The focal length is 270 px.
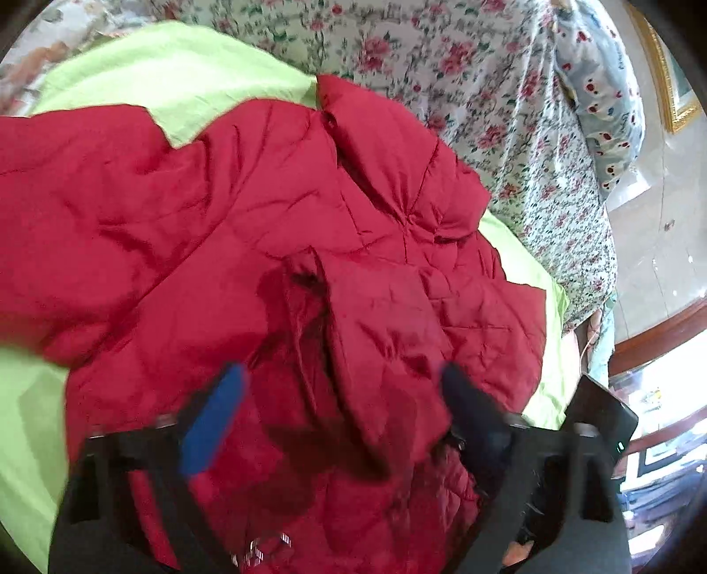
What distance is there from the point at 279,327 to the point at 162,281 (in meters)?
0.068

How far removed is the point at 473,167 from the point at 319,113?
0.314m

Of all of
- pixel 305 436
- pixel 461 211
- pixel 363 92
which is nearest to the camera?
pixel 305 436

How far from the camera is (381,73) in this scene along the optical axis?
258mm

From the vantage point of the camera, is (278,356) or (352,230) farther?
(352,230)

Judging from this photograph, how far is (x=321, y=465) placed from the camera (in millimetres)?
138

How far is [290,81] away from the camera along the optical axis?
0.224m

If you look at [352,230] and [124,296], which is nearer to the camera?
[124,296]

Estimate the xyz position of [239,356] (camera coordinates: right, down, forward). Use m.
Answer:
(-0.053, 0.034, 0.132)

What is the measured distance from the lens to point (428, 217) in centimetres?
27.1

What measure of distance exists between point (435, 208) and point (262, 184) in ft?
0.631

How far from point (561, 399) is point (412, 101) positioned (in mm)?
768

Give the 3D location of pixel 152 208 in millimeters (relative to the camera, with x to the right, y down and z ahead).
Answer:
(-95, -41, 110)

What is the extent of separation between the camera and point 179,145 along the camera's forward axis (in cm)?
16.3

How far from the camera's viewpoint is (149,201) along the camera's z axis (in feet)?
0.358

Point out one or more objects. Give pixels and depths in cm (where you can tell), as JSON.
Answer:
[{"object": "red quilted jacket", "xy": [248, 230], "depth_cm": 14.3}, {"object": "blue patterned pillow", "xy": [606, 97]}, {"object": "lime-green sheet", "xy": [177, 75]}]

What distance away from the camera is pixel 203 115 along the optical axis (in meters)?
0.172

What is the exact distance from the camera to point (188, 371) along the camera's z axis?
0.115 m
